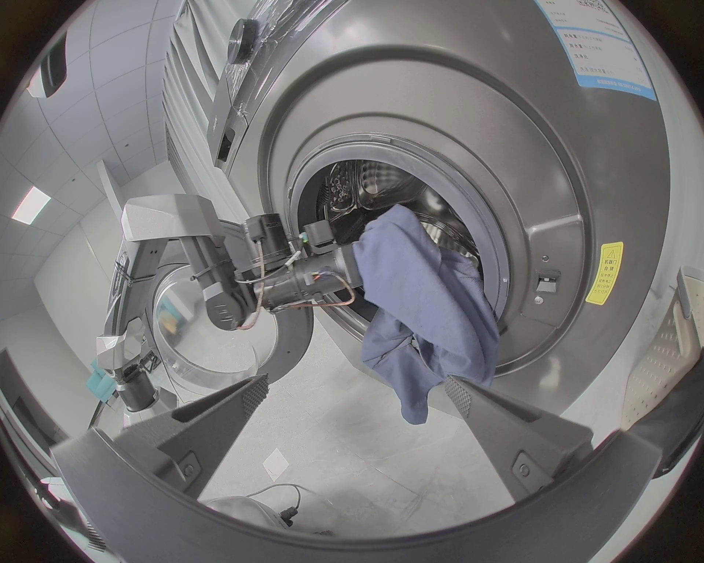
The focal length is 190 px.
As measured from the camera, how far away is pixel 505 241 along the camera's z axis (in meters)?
0.12

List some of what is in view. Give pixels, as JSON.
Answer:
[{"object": "basket", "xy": [660, 367]}]

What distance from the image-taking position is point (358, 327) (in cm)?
40.2

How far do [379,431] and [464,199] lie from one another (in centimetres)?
59.5

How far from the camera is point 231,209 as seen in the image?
1487 millimetres

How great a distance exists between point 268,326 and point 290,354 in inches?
3.87

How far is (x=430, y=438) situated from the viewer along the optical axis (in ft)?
1.26

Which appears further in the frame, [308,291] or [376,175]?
[376,175]

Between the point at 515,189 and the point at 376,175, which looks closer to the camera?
the point at 515,189

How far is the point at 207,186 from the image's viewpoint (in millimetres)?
1546

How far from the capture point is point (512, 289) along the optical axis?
0.14 metres

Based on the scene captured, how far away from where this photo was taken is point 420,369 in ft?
1.04

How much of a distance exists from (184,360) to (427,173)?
0.60 m

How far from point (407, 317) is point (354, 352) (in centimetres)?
39.2

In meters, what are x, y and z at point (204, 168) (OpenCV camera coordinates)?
(-1.355, -1.035, 1.309)

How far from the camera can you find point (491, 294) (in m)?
0.15

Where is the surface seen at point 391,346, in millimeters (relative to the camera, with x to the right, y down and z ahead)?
(67, 113, 314)

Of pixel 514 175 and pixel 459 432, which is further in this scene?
pixel 459 432
